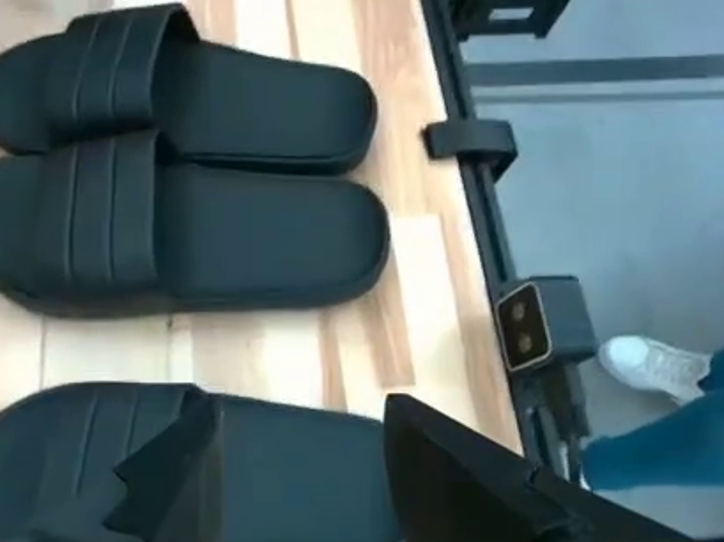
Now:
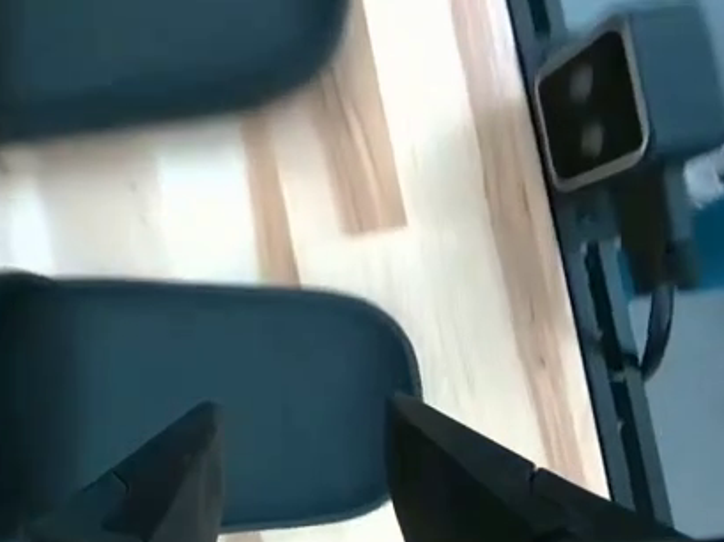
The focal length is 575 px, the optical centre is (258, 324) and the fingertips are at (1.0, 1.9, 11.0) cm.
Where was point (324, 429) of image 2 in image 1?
[358, 500]
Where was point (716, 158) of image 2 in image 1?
[594, 365]
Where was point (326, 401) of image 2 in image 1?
[360, 482]
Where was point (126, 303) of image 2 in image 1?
[246, 411]
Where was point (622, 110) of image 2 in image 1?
[538, 330]
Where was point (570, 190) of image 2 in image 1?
[515, 371]
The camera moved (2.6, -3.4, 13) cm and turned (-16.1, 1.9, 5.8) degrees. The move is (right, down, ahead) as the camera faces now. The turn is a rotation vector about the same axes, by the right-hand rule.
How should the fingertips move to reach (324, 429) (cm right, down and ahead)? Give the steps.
Same point in image 1: (358, 500)
Lens distortion: small
With the camera's turn undone = (358, 500) rotated by (16.1, -1.9, -5.8) degrees = (343, 324)
Shift in y = 324 - 429 = -105 px
Pixels from centre = 324 - 324 = 0 px
Depth = (focal length * move down - pixels from centre * move ahead) / shift = (575 * (-3.4) - 0 * 13) / (-105) = (-1955 - 0) / (-105) = -1955 / (-105) = 18.6 cm
Right of the camera = (x - centre x) * depth / focal length = (324 - 258) * 18.6 / 575 = 2.1 cm
Down from the camera = (y - centre y) * depth / focal length = (429 - 324) * 18.6 / 575 = 3.4 cm
Offset = (right, down, depth) - fingertips = (2.1, 3.4, 18.6) - (1.0, 1.9, 11.0) = (1.1, 1.5, 7.6) cm
Between the fingers? no
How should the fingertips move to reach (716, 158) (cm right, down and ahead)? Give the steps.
Same point in image 1: (594, 365)
Lens distortion: small
With the camera's turn undone = (594, 365) rotated by (16.1, -1.9, -5.8) degrees = (572, 169)
Shift in x = 572 - 716 = -144 px
Pixels from centre = 572 - 258 = 314 px
Depth = (focal length * move right - pixels from centre * move ahead) / shift = (575 * 2.6 - 314 * 13) / (-144) = (1495 - 4082) / (-144) = -2587 / (-144) = 18.0 cm
Right of the camera ~ 14.6 cm
Down from the camera ~ -5.2 cm
Offset = (right, down, depth) - fingertips = (14.6, -5.2, 18.0) - (1.0, 1.9, 11.0) = (13.6, -7.1, 7.0) cm
Between the fingers? no
